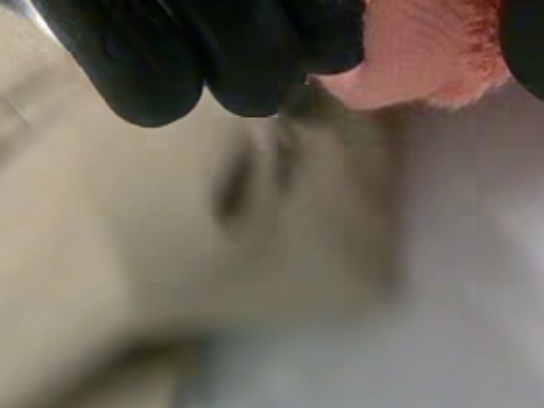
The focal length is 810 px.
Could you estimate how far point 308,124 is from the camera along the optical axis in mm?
246

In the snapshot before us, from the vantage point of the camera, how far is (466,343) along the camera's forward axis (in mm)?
202

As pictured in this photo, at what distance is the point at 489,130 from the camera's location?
23.4 cm

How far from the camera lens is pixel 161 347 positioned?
232mm

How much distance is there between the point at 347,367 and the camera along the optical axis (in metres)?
0.21

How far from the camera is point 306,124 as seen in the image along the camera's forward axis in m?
0.25

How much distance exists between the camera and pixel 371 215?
0.23 meters
